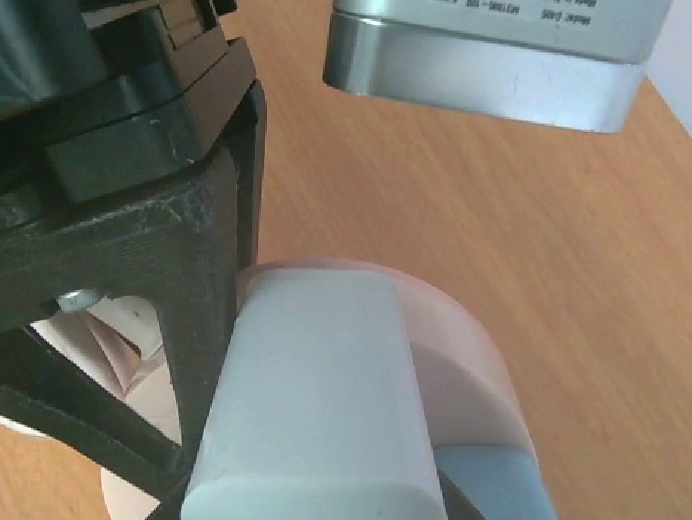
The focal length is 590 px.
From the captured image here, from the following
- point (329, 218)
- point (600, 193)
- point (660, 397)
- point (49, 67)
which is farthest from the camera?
point (600, 193)

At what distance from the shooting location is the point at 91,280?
0.08 metres

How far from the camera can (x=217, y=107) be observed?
0.297 feet

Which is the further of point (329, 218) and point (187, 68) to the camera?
point (329, 218)

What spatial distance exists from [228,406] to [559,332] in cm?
32.0

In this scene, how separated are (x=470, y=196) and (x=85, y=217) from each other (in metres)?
0.32

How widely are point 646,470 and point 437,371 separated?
0.30 m

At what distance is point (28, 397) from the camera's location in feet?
0.32

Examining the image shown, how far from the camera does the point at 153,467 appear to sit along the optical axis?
4.44 inches

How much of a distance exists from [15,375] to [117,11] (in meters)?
0.07

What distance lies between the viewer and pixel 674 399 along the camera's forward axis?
1.225 feet

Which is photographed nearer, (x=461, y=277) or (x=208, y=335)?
(x=208, y=335)

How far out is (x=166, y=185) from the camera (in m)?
0.07

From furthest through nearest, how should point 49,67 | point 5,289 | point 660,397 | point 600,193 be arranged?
point 600,193
point 660,397
point 5,289
point 49,67

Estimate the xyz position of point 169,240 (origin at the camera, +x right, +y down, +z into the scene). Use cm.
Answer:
(-2.4, -0.3, 7.7)

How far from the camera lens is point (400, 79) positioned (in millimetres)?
74

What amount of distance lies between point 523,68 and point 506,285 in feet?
0.98

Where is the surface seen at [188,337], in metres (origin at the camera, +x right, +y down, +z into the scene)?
(-0.025, 0.012, 0.091)

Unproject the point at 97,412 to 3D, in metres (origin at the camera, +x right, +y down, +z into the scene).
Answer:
(-0.048, 0.029, 0.108)

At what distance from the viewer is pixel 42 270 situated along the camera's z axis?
76mm

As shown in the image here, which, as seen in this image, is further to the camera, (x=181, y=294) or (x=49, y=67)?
(x=181, y=294)

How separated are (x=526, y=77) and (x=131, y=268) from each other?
5.7 cm

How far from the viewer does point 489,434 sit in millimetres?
119
